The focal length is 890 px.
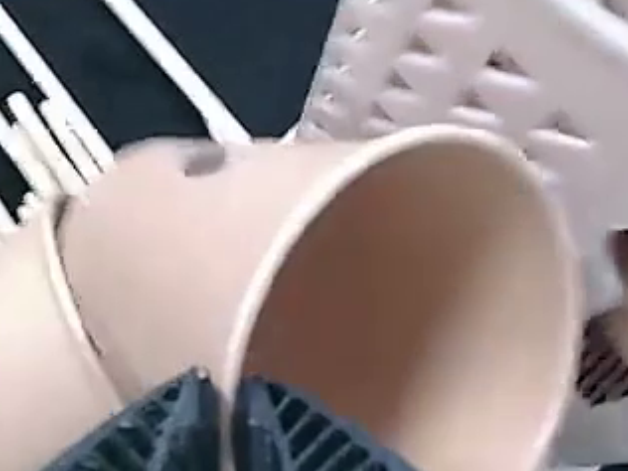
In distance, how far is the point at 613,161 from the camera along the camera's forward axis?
0.506 feet

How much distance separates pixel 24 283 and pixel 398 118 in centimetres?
8.9

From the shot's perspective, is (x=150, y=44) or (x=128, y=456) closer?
(x=128, y=456)

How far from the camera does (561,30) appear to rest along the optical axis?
0.147 m

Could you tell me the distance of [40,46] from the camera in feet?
0.902

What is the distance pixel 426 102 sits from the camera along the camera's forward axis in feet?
0.627

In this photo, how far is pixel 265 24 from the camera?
0.286 metres

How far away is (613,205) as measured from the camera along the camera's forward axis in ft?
0.528

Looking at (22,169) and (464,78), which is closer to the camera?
(464,78)

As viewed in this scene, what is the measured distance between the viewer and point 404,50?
0.188 meters

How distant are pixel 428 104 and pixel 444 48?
0.017 m

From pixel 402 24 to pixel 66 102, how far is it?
0.125 m

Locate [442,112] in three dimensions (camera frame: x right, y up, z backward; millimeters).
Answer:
(27, 26, -188)

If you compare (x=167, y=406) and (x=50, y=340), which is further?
(x=50, y=340)

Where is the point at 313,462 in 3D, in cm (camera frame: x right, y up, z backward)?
(0.0, -2.9, -11.4)

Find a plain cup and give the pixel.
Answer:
[404, 291]

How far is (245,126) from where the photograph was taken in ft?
0.905

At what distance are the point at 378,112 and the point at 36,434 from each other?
10.2cm
